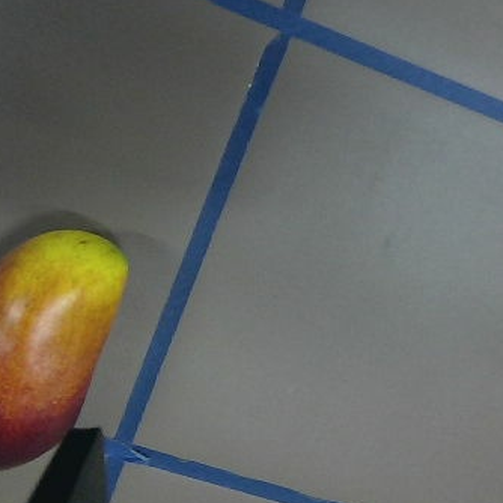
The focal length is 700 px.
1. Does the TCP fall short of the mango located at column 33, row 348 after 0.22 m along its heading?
no
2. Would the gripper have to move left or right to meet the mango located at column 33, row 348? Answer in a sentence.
Relative to my fingers, the mango located at column 33, row 348 is on my left.
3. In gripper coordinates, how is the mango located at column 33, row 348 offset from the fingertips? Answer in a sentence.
The gripper should go 0.108 m left, 0.025 m down and 0.131 m forward.
